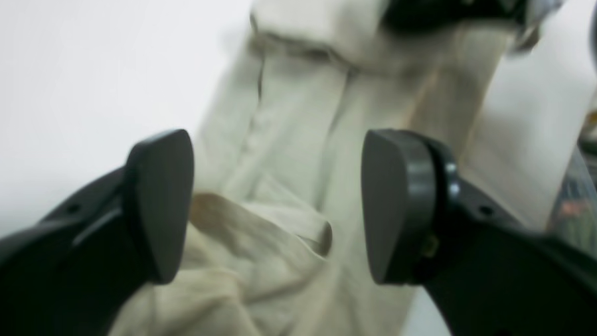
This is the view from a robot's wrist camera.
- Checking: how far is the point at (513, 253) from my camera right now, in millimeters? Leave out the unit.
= 66
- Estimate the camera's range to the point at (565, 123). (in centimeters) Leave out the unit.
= 30.1
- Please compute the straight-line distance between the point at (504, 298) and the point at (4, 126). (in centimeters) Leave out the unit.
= 30.7
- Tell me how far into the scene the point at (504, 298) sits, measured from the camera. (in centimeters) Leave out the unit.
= 6.8
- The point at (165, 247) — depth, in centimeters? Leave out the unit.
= 9.2
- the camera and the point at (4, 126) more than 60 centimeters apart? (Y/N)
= N
